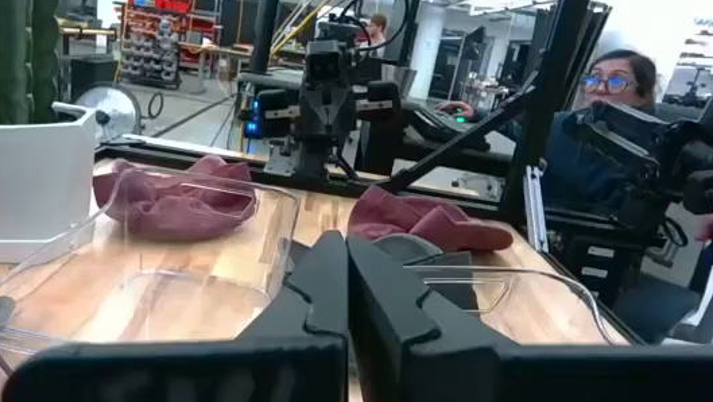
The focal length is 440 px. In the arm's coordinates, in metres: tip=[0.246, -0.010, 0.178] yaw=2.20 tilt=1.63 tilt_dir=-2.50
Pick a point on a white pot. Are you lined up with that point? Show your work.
White pot: pixel (10, 159)
Going straight down, the gripper lands: below the image
Error right in the image: about -0.280 m
Error up in the image: about 0.288 m
Image right, in the arm's axes = (cos(yaw), sin(yaw)) = (cos(2.20), sin(2.20)) = (-0.589, 0.808)
Image up, in the arm's axes = (-sin(yaw), cos(yaw)) = (-0.808, -0.589)
Move = error right * image right + error up * image up = -0.280 * (-0.589, 0.808) + 0.288 * (-0.808, -0.589) = (-0.068, -0.396) m
Goal = tip + move = (0.246, -0.010) + (-0.068, -0.396) = (0.178, -0.406) m
Distance to move = sqrt((-0.068)^2 + (-0.396)^2) = 0.402 m
Lined up (within 0.02 m)? 0.402 >= 0.02, so no
